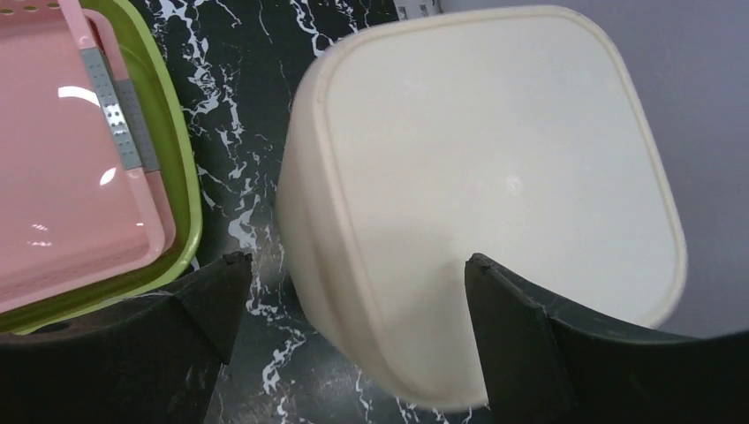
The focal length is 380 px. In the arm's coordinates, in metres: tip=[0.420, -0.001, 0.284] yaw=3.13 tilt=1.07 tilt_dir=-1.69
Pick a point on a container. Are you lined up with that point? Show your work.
Container: pixel (472, 146)
Where the gripper would land if lowered vertically: (354, 261)
Offset right in the picture ≈ 0.052 m
Offset up in the picture ≈ 0.051 m
Picture right, in the arm's axes = (cos(yaw), sin(yaw)) = (cos(3.13), sin(3.13)) = (-1.000, 0.012)
Picture up, in the arm's axes = (-sin(yaw), cos(yaw)) = (-0.012, -1.000)
Move = offset right × picture right + offset up × picture up = 0.052 × (-1.000, 0.012) + 0.051 × (-0.012, -1.000) = (-0.053, -0.050) m
New position = tip + move = (0.420, -0.001) + (-0.053, -0.050) = (0.367, -0.051) m
Length of the move = √((-0.053)² + (-0.050)²) = 0.073 m
Lined up (within 0.02 m)? 0.073 ≥ 0.02, so no
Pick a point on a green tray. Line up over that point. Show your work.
Green tray: pixel (87, 299)
Where the gripper would land if lowered vertically: (354, 261)
Offset right in the picture ≈ -0.178 m
Offset up in the picture ≈ -0.018 m
Picture right, in the arm's axes = (cos(yaw), sin(yaw)) = (cos(3.13), sin(3.13)) = (-1.000, 0.012)
Picture up, in the arm's axes = (-sin(yaw), cos(yaw)) = (-0.012, -1.000)
Move = offset right × picture right + offset up × picture up = -0.178 × (-1.000, 0.012) + (-0.018) × (-0.012, -1.000) = (0.178, 0.016) m
New position = tip + move = (0.420, -0.001) + (0.178, 0.016) = (0.598, 0.015) m
Length of the move = √(0.178² + 0.016²) = 0.179 m
Lined up before the move (within 0.02 m)? 0.179 ≥ 0.02, so no
